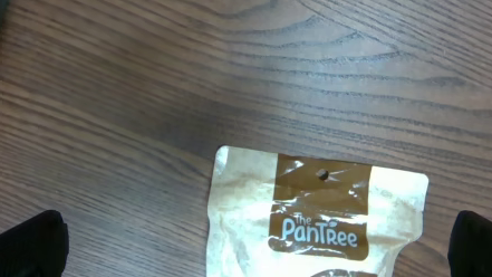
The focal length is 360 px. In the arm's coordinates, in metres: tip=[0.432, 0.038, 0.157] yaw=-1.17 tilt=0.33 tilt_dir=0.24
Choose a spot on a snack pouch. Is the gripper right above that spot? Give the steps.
Snack pouch: at (317, 219)
Where the gripper would land: (239, 122)
Gap right in the picture ≈ 0.054 m
Gap up in the picture ≈ -0.064 m
Picture right, in the arm's axes = (cos(yaw), sin(yaw)) = (cos(-1.17), sin(-1.17)) = (0.390, -0.921)
Picture up, in the arm's axes = (-sin(yaw), cos(yaw)) = (0.921, 0.390)
Move = gap right × picture right + gap up × picture up = 0.054 × (0.390, -0.921) + (-0.064) × (0.921, 0.390) = (-0.038, -0.075) m
New position = tip + move = (0.432, 0.038) + (-0.038, -0.075) = (0.394, -0.037) m
Length of the move = √((-0.038)² + (-0.075)²) = 0.084 m
Lined up (within 0.02 m)? 0.084 ≥ 0.02, so no
